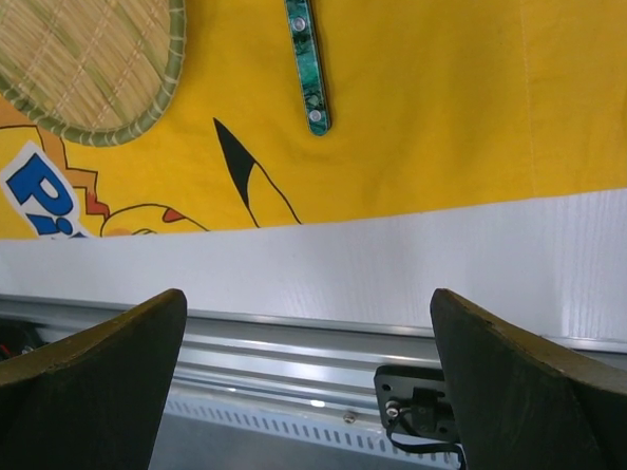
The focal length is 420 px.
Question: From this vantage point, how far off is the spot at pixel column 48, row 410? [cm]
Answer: approx. 7.2 cm

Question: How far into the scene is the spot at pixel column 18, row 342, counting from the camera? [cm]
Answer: approx. 49.0 cm

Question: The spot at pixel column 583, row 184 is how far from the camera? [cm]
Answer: approx. 20.4 cm

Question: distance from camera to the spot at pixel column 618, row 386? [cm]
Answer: approx. 6.7 cm

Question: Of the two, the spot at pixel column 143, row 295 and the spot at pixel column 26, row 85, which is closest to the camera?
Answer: the spot at pixel column 26, row 85

